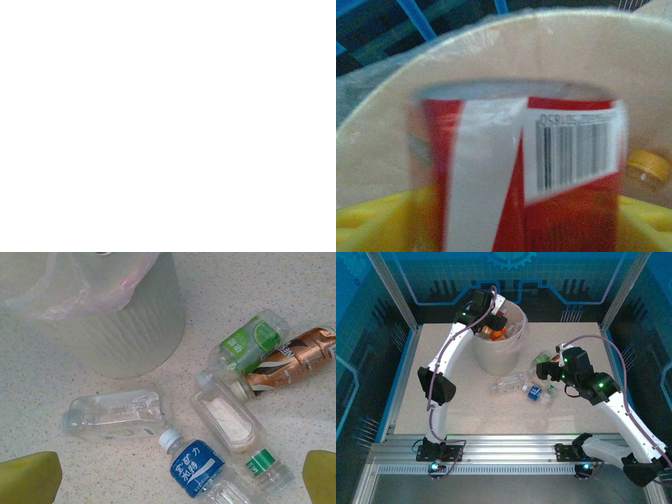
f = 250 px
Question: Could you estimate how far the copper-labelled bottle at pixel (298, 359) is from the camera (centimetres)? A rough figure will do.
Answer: ~33 cm

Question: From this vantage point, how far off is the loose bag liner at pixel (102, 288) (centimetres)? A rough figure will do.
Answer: ~23 cm

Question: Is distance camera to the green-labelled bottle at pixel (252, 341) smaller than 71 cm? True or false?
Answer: True

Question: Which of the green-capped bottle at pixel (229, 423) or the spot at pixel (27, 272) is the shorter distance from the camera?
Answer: The spot at pixel (27, 272)

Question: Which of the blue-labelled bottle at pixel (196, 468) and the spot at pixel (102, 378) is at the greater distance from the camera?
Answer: The spot at pixel (102, 378)

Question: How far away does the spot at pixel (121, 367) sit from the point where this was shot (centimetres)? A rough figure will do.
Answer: ~40 cm

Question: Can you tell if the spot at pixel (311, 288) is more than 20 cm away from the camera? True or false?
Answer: True

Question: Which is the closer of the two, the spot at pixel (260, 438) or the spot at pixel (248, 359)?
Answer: The spot at pixel (260, 438)

